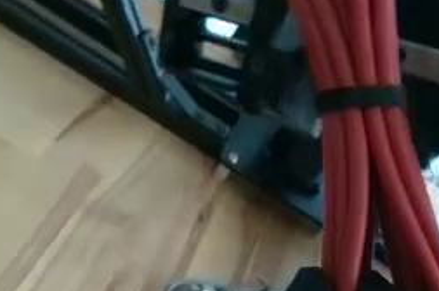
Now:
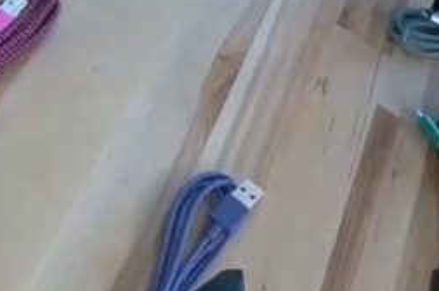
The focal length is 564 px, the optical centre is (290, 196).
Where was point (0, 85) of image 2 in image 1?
out of view
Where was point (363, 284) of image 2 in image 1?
out of view
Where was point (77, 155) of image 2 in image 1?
out of view
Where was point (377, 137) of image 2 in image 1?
out of view
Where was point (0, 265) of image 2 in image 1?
out of view
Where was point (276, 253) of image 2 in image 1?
out of view
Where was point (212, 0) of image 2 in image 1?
out of view
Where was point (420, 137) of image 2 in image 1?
out of view
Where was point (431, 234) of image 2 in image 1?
out of view
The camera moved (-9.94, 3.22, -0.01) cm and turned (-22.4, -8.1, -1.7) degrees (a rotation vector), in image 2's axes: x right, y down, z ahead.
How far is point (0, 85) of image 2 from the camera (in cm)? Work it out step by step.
Match in image 1: out of view, so can't triangulate
Depth by eye ≈ 26.0 cm
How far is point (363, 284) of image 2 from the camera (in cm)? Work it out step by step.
Match in image 1: out of view, so can't triangulate
Depth by eye ≈ 31.5 cm
